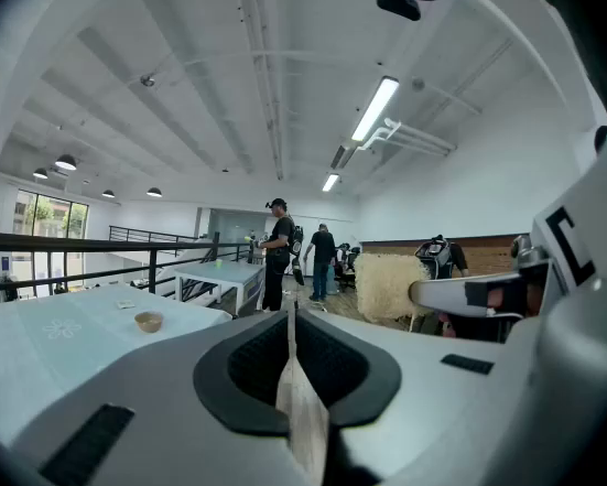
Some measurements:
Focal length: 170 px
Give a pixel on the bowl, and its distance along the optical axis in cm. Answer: (148, 321), 47 centimetres
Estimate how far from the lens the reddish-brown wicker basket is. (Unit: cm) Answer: Not found.
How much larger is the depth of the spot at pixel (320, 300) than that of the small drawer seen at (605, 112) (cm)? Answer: Small drawer not visible.
